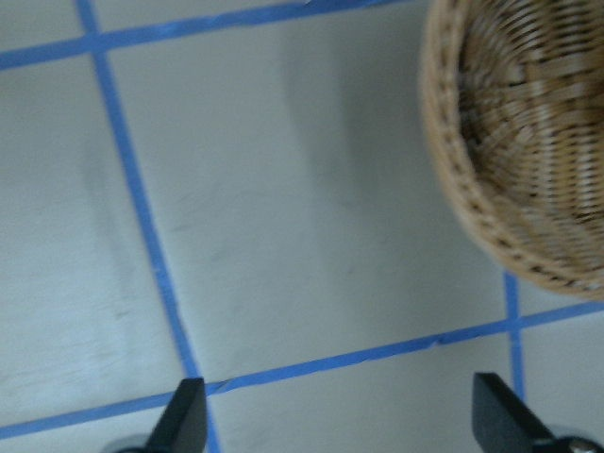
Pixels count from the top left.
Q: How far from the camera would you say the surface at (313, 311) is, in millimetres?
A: 304
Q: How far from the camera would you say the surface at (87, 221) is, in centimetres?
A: 27.3
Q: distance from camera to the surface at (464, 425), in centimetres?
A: 34.1
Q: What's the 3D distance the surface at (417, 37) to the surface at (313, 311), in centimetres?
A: 18.9
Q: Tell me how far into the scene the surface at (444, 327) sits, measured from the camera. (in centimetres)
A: 31.8
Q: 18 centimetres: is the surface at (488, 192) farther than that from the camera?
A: Yes.
